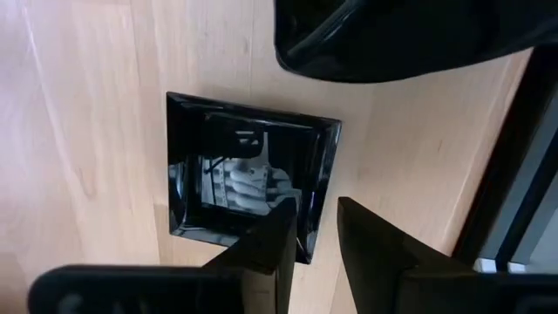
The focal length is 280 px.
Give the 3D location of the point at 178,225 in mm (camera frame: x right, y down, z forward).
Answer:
(-44, 28, 119)

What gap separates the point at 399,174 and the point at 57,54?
0.151 m

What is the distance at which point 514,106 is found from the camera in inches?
4.06

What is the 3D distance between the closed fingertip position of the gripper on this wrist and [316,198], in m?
0.006

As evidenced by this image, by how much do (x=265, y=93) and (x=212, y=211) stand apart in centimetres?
5.4

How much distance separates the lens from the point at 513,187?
4.29 inches

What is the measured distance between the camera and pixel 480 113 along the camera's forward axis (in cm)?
10.5

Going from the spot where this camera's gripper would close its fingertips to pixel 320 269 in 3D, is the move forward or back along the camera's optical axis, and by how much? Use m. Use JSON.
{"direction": "forward", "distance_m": 0.032}

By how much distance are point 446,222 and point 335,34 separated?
10.0 cm

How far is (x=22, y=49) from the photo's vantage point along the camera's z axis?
11.7 centimetres

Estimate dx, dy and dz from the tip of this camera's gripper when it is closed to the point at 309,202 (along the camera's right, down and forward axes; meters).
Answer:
(0.001, -0.002, 0.003)

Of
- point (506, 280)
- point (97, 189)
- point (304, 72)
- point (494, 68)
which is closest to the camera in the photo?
point (506, 280)

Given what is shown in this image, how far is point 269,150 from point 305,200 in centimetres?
2.4

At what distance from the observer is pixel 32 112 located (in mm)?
128

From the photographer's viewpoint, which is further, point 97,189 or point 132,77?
point 97,189

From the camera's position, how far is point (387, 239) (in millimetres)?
71

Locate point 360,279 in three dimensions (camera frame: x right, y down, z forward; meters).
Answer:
(0.020, 0.030, 0.071)

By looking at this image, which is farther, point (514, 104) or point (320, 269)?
point (320, 269)

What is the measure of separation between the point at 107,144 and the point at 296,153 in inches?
3.49

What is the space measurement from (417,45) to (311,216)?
7.2 centimetres

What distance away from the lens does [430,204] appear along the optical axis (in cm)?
12.2

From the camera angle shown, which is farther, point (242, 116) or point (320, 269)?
point (320, 269)

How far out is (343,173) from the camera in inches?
4.76

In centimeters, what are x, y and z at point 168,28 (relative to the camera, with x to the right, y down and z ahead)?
(-4.3, -5.0, 10.7)

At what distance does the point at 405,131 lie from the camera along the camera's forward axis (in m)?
0.111

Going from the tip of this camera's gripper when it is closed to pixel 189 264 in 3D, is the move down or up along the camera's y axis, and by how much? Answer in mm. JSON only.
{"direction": "down", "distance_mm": 37}

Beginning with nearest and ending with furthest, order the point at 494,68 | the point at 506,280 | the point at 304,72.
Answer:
the point at 506,280 < the point at 304,72 < the point at 494,68
